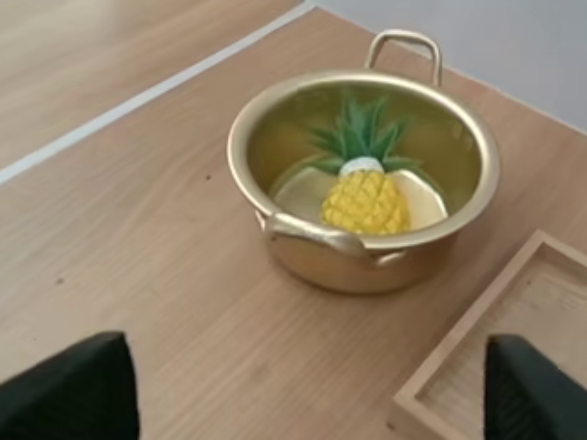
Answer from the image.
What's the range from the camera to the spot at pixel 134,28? Depth: 65 centimetres.
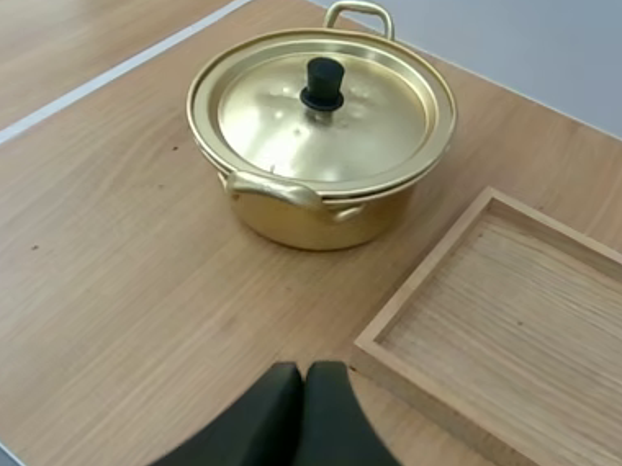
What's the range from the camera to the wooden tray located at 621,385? Depth: 35 centimetres.
